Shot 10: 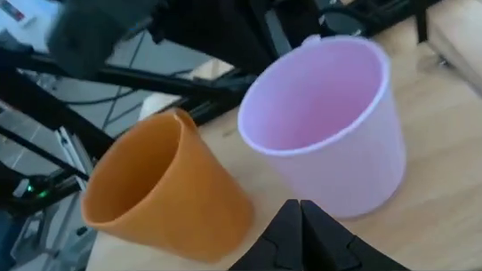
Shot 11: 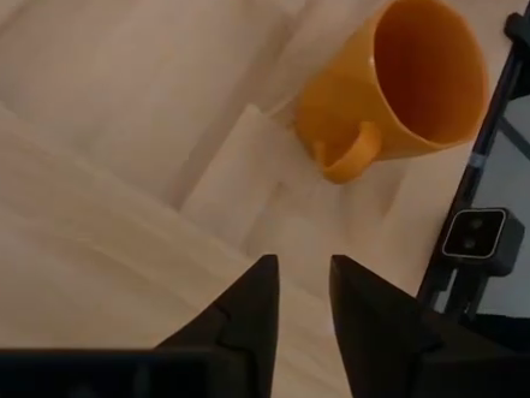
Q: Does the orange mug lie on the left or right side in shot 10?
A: left
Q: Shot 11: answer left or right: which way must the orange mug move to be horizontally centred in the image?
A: left
